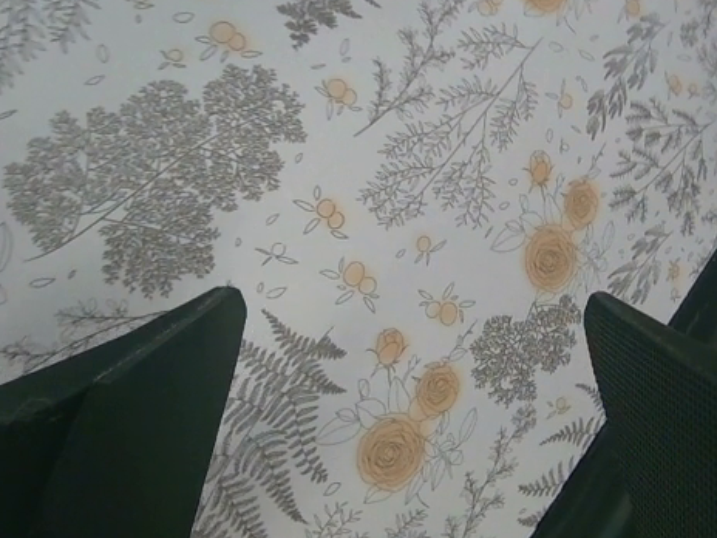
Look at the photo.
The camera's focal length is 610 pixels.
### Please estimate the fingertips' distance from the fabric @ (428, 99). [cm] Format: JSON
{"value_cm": 20}

